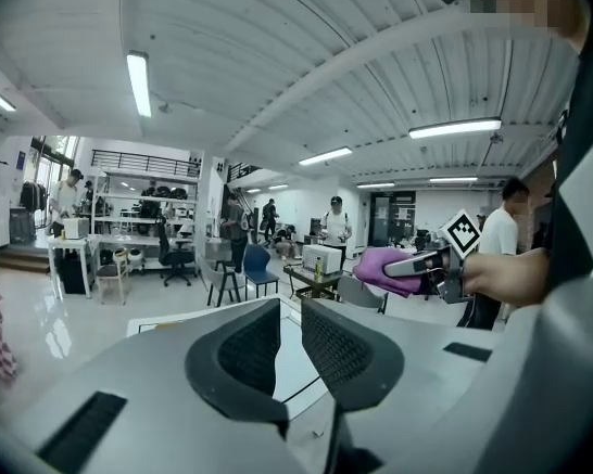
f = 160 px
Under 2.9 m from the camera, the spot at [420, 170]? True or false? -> false
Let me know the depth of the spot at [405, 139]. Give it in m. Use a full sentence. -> Relative to the camera, the spot at [405, 139] sits at a depth of 2.62 m.
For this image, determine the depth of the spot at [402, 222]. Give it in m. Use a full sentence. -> In camera coordinates, the spot at [402, 222] has a depth of 5.01 m.
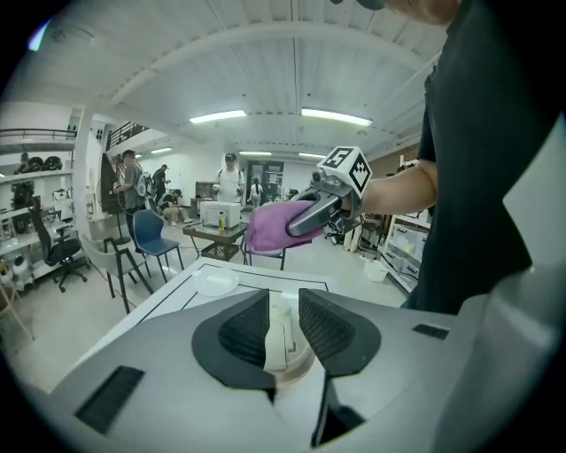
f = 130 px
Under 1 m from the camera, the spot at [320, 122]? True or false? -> false
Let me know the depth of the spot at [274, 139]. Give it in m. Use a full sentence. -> Relative to the camera, the spot at [274, 139] sits at a depth of 4.40 m.
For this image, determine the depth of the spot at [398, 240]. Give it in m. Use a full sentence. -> In camera coordinates, the spot at [398, 240] has a depth of 1.65 m.
